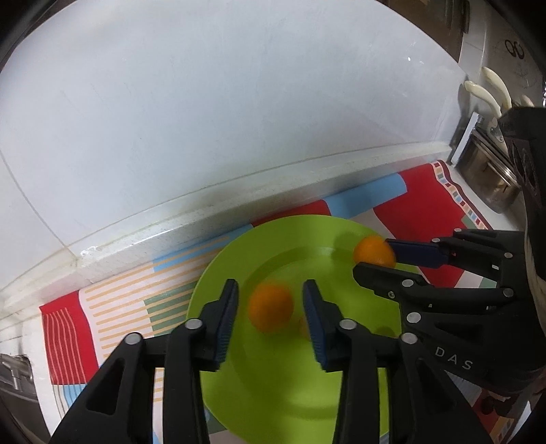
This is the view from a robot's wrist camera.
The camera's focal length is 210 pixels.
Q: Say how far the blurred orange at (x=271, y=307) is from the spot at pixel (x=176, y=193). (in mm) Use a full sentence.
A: distance from the blurred orange at (x=271, y=307) to the spot at pixel (x=176, y=193) is roughly 118 mm
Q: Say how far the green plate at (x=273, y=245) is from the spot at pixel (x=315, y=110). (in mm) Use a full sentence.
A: distance from the green plate at (x=273, y=245) to the spot at pixel (x=315, y=110) is roughly 129 mm
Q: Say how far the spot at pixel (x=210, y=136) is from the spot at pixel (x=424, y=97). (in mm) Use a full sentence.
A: distance from the spot at pixel (x=210, y=136) to the spot at pixel (x=424, y=97) is roughly 303 mm
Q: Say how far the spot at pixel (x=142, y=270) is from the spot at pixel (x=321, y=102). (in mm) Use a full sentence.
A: distance from the spot at pixel (x=142, y=270) to the spot at pixel (x=321, y=102) is roughly 225 mm
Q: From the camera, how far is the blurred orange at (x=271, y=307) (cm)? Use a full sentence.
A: The distance between the lens and the blurred orange at (x=271, y=307) is 14.2 cm.
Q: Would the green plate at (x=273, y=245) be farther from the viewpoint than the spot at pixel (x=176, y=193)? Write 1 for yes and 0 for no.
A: 1
